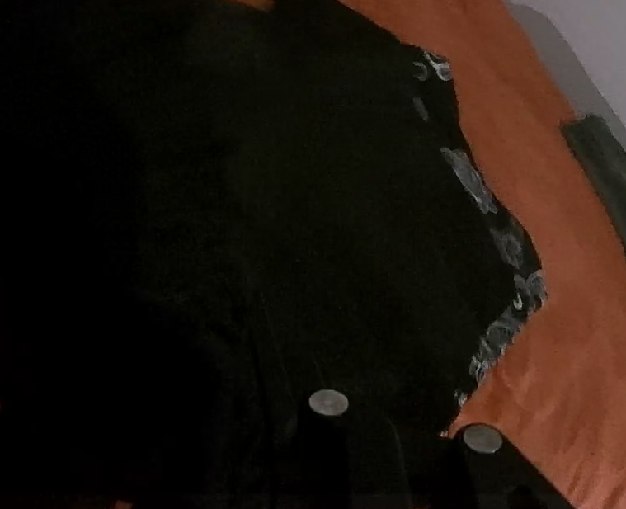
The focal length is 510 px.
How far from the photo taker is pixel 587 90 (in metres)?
1.116

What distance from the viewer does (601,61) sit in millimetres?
1064

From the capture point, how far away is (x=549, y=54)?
1.129m

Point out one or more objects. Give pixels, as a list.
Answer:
- garment (190, 194)

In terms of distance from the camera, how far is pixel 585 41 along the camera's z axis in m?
1.064

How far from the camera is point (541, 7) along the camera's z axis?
1087 mm
